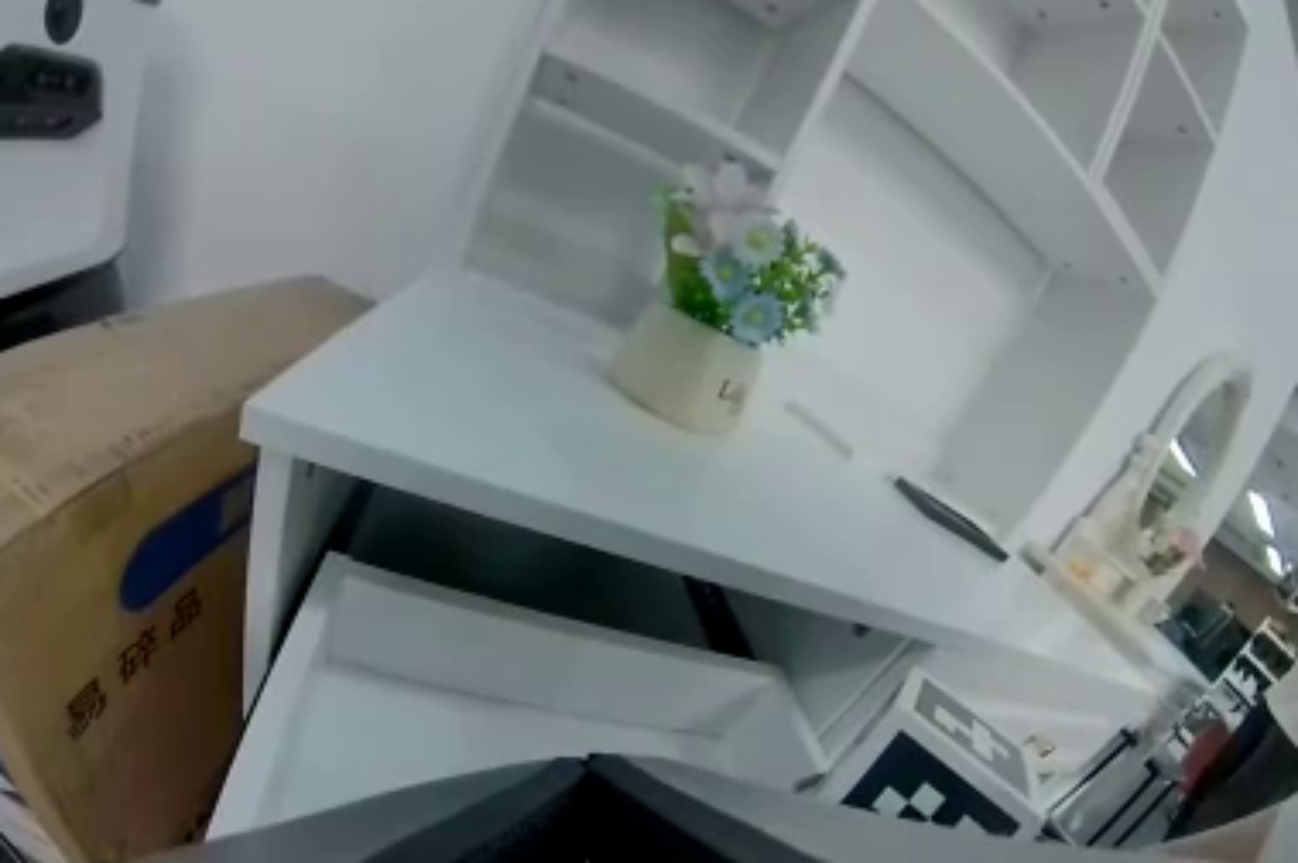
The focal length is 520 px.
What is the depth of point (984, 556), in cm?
56.5
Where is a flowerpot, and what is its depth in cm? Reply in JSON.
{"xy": [696, 368], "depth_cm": 37.8}
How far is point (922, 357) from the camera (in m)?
0.852
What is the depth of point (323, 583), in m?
0.272
